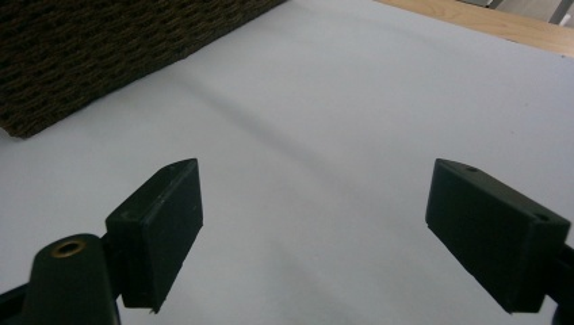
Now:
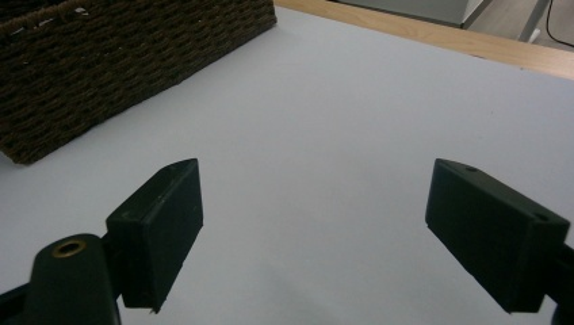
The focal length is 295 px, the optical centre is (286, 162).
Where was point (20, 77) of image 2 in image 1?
[13, 44]
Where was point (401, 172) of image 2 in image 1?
[421, 167]
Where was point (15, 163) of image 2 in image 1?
[11, 136]
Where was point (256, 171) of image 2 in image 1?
[264, 157]
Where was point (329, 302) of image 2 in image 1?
[337, 305]
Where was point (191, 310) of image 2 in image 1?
[189, 304]
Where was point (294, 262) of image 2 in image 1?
[300, 258]
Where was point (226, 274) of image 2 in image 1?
[228, 267]
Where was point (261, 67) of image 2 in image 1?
[274, 43]
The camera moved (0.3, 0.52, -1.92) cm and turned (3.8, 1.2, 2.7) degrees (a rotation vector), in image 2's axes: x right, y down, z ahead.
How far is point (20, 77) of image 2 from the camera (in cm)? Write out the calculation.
In image 1: (13, 44)
Lens distortion: small
Without the rotation = (13, 44) rotated by (-3.8, -1.2, -2.7) degrees = (3, 77)
Shift in x = 3 − 20 = -17 px
Pixels from centre = 3 − 286 = -283 px
Depth = (focal length × move right − pixels from centre × move ahead) / shift = (295 × 0.3 − (-283) × (-1.92)) / (-17) = (88.5 − 543.36) / (-17) = -454.86 / (-17) = 26.8 cm
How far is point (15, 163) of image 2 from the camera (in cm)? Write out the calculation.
In image 1: (11, 136)
Lens distortion: small
Without the rotation = (11, 136) rotated by (-3.8, -1.2, -2.7) degrees = (-1, 169)
Shift in x = -1 − 15 = -16 px
Pixels from centre = -1 − 286 = -287 px
Depth = (focal length × move right − pixels from centre × move ahead) / shift = (295 × 0.3 − (-287) × (-1.92)) / (-16) = (88.5 − 551.04) / (-16) = -462.54 / (-16) = 28.9 cm
